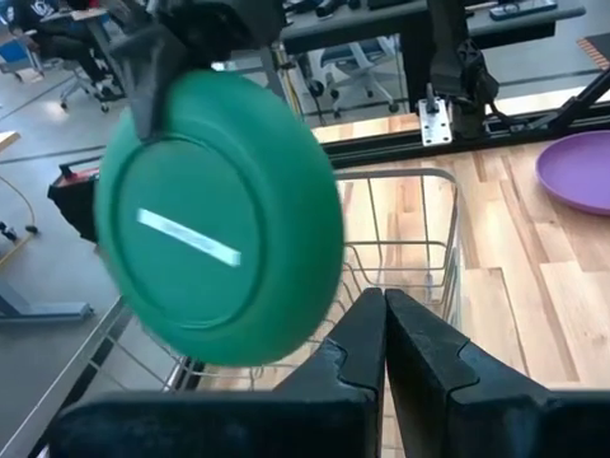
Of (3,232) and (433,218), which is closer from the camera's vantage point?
(433,218)

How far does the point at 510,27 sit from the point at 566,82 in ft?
6.227

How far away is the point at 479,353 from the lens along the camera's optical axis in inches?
2.62

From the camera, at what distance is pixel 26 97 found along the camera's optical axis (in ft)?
15.867

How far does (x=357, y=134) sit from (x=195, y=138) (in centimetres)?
58.7

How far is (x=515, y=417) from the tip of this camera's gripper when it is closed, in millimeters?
68

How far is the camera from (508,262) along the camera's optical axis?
48.4 centimetres

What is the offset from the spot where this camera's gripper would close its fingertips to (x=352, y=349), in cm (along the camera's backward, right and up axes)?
(3.8, -1.3, 0.0)

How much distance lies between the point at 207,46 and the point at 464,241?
386 mm

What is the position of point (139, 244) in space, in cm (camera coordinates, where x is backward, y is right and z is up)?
(-32.8, -12.6, -1.2)

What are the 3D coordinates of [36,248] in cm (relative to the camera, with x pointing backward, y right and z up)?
(-258.4, -157.6, -11.8)

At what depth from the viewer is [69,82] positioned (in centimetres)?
480.2

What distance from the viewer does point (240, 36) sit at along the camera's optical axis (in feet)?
1.097

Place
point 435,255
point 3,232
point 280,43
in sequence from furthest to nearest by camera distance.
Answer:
1. point 3,232
2. point 280,43
3. point 435,255

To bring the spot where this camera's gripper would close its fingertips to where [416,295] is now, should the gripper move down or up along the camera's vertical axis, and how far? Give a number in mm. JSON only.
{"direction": "down", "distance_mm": 61}

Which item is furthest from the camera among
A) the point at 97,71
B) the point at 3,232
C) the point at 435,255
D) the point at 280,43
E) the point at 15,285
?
the point at 97,71

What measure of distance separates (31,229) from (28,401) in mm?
1402

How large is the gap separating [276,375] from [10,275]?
252.6 cm

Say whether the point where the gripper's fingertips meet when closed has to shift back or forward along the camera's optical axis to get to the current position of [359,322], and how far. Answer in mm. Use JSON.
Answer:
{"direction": "back", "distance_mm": 27}

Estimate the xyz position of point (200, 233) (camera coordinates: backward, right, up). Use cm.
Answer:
(-29.8, -7.2, -0.3)

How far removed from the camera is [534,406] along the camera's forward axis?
3.6 centimetres

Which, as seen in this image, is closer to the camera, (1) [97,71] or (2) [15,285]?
(2) [15,285]

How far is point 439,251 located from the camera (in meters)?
0.532

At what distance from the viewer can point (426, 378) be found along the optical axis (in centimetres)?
6.6

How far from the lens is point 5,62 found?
15.548ft

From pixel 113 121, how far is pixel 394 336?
14.191ft

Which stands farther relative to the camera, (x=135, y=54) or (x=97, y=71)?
(x=97, y=71)
